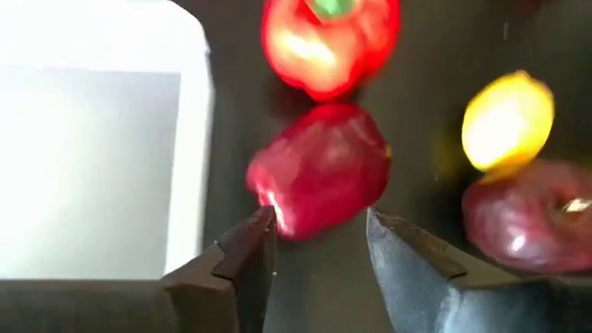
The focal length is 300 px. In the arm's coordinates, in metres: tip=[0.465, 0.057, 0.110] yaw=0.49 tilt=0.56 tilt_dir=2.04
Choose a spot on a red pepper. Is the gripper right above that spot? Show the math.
Red pepper: pixel (317, 175)
Spot straight below the gripper: (315, 225)
Offset right in the picture ≈ 0.001 m
Offset up in the picture ≈ 0.027 m
Picture right, in the arm's axes = (cos(yaw), sin(yaw)) = (cos(0.49), sin(0.49)) = (0.882, 0.471)
Picture up, in the arm's axes = (-sin(yaw), cos(yaw)) = (-0.471, 0.882)
Move = offset right × picture right + offset up × picture up = 0.001 × (0.882, 0.471) + 0.027 × (-0.471, 0.882) = (-0.012, 0.024) m
New position = tip + move = (0.465, 0.057) + (-0.012, 0.024) = (0.453, 0.081) m
Distance to move = √((-0.012)² + 0.024²) = 0.027 m
Lined up (within 0.02 m)? 0.027 ≥ 0.02, so no
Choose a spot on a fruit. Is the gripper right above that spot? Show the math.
Fruit: pixel (527, 209)
Spot straight below the gripper: (315, 225)
Offset right in the picture ≈ 0.113 m
Offset up in the picture ≈ 0.008 m
Picture right, in the arm's axes = (cos(yaw), sin(yaw)) = (cos(0.49), sin(0.49)) = (0.882, 0.471)
Picture up, in the arm's axes = (-sin(yaw), cos(yaw)) = (-0.471, 0.882)
Move = offset right × picture right + offset up × picture up = 0.113 × (0.882, 0.471) + 0.008 × (-0.471, 0.882) = (0.096, 0.060) m
New position = tip + move = (0.465, 0.057) + (0.096, 0.060) = (0.561, 0.117) m
Distance to move = √(0.096² + 0.060²) = 0.113 m
Lined up (within 0.02 m)? 0.113 ≥ 0.02, so no
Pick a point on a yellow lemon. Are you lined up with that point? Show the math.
Yellow lemon: pixel (511, 112)
Spot straight below the gripper: (315, 225)
Offset right in the picture ≈ 0.128 m
Offset up in the picture ≈ 0.071 m
Picture right, in the arm's axes = (cos(yaw), sin(yaw)) = (cos(0.49), sin(0.49)) = (0.882, 0.471)
Picture up, in the arm's axes = (-sin(yaw), cos(yaw)) = (-0.471, 0.882)
Move = offset right × picture right + offset up × picture up = 0.128 × (0.882, 0.471) + 0.071 × (-0.471, 0.882) = (0.079, 0.123) m
New position = tip + move = (0.465, 0.057) + (0.079, 0.123) = (0.544, 0.180) m
Distance to move = √(0.079² + 0.123²) = 0.146 m
Lined up (within 0.02 m)? 0.146 ≥ 0.02, so no
